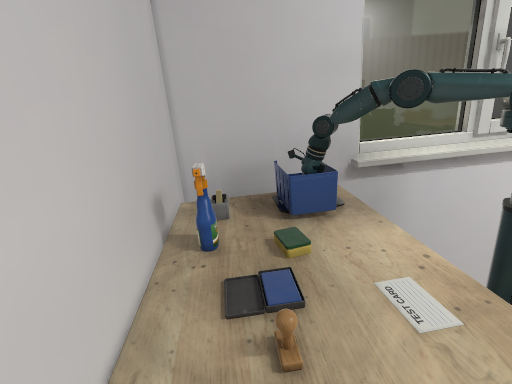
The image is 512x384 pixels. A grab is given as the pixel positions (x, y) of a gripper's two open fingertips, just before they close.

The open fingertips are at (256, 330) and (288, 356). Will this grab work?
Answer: No

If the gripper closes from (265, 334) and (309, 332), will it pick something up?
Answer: Yes

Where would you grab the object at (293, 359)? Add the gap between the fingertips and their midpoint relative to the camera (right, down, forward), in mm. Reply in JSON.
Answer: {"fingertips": [[268, 332], [304, 327]], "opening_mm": 52, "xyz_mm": [44, 196, 394]}

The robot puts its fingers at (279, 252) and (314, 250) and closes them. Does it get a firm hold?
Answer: Yes

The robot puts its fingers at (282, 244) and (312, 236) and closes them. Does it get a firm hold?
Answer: No

